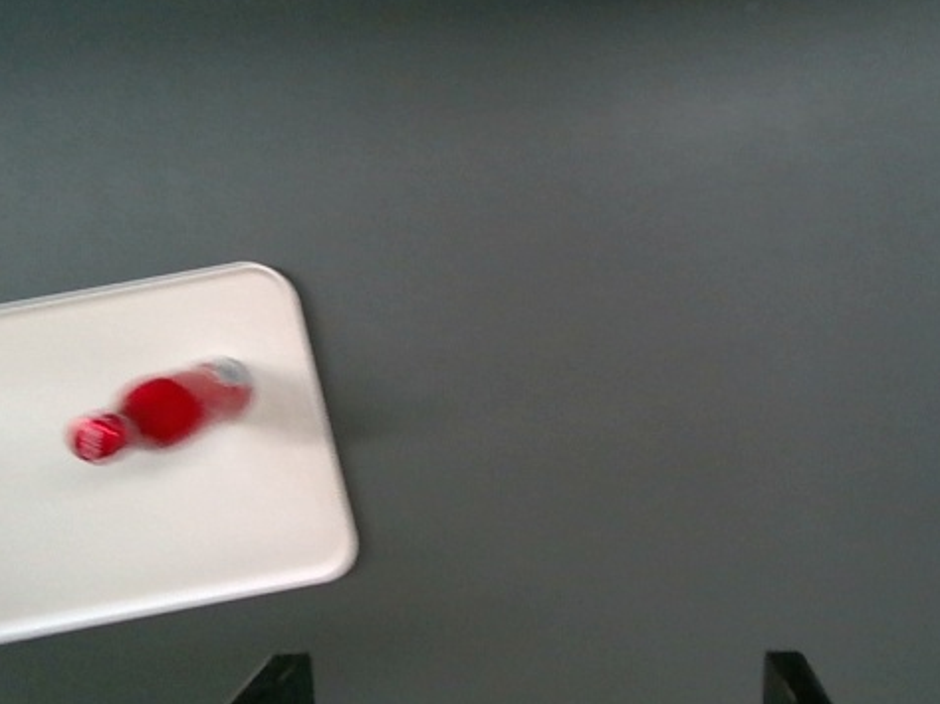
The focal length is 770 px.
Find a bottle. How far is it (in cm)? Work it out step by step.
Position in the image: (161, 411)
Endpoints: (148, 378), (170, 444)
Span in pixels = sqrt((170 - 148)**2 + (444 - 378)**2) = 70 px
True span ~ 4.4 cm
Depth = focal length * true span / span in pixels = 770 * 4.4 / 70 = 48.4 cm
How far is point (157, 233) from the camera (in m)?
0.59
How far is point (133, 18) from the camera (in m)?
0.56
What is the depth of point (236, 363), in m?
0.60
